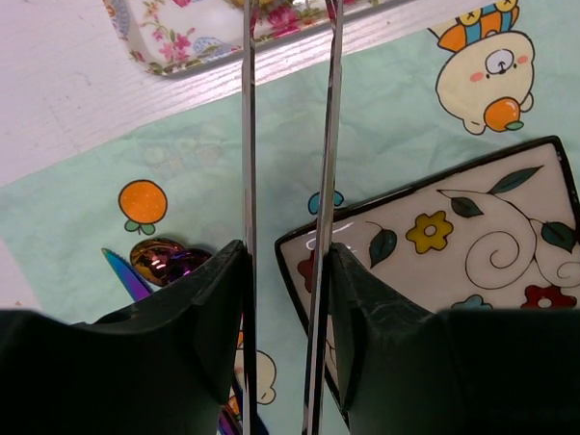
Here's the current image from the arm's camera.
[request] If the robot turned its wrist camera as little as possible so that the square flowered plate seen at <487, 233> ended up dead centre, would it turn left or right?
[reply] Right
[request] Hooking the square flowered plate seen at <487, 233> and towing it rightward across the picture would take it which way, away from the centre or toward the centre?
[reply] Away from the centre
